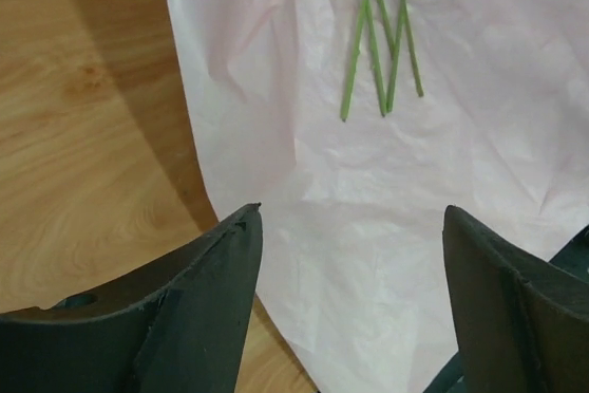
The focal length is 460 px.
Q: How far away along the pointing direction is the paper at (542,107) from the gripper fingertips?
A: 25.7 cm.
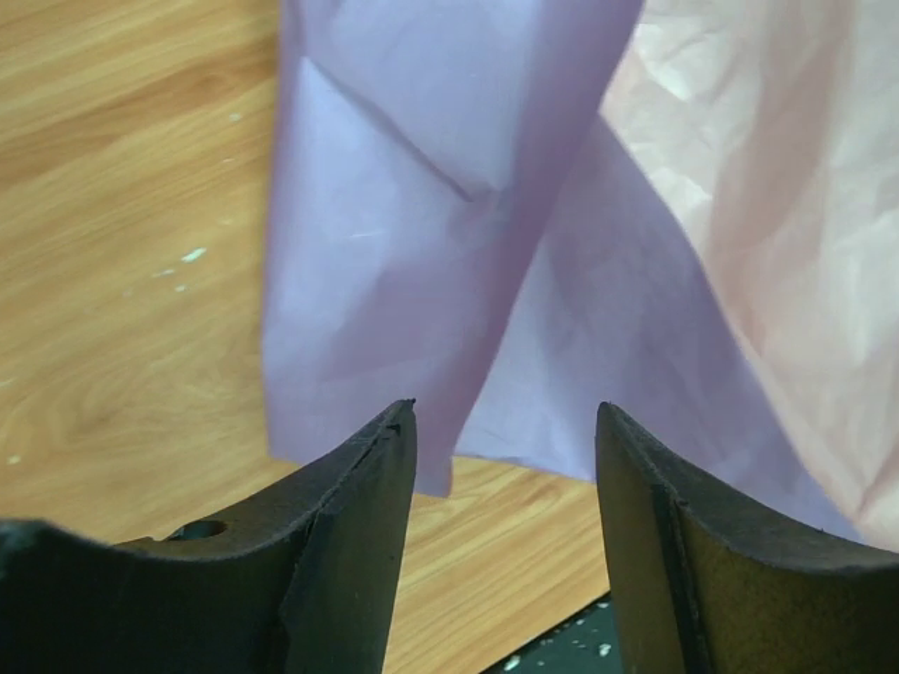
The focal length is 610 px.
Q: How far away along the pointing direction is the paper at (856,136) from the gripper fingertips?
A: 18.3 cm.
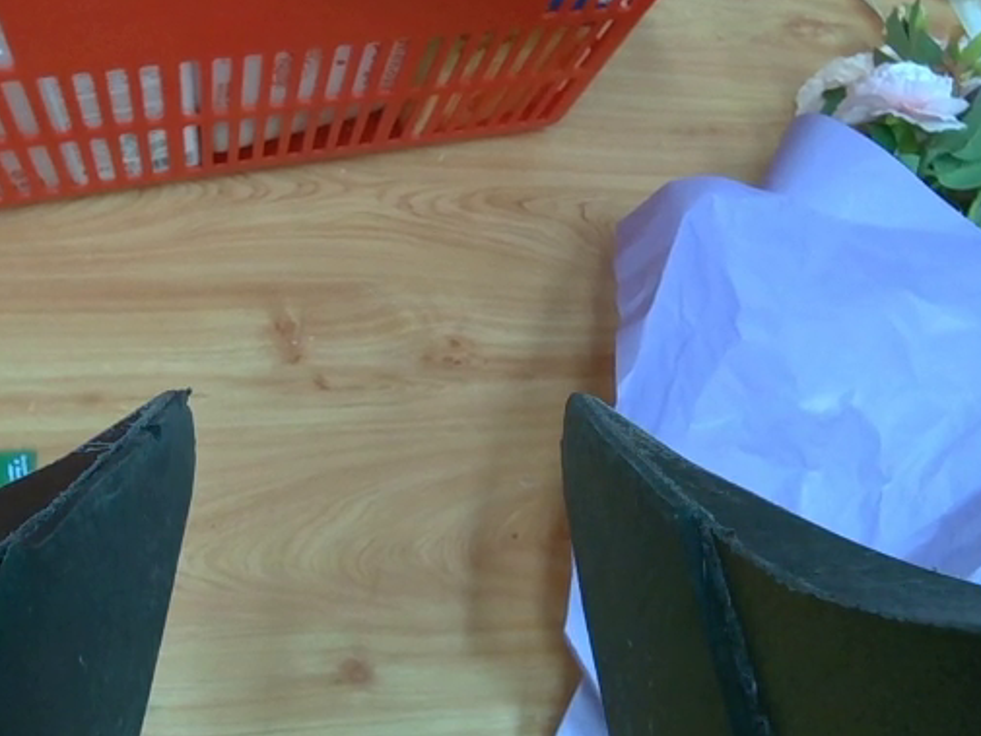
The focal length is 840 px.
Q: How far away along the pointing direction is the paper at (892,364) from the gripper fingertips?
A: 16.8 cm.
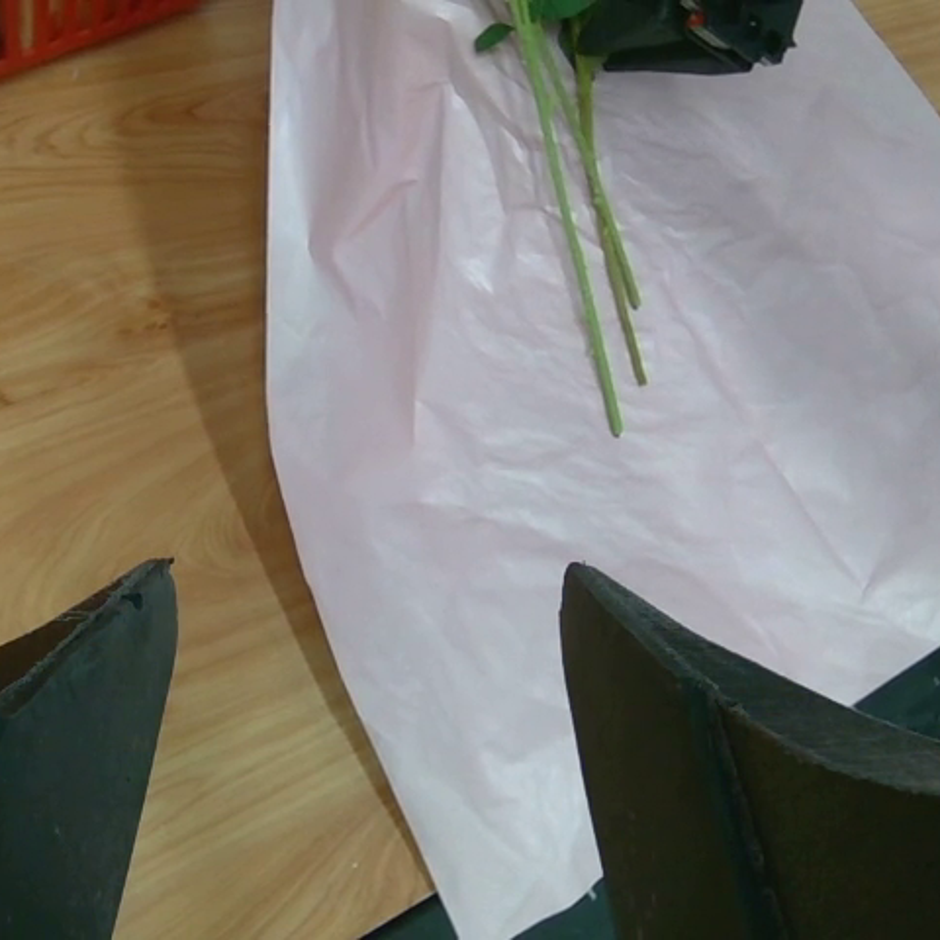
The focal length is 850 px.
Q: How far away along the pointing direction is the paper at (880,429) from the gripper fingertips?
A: 23.1 cm.
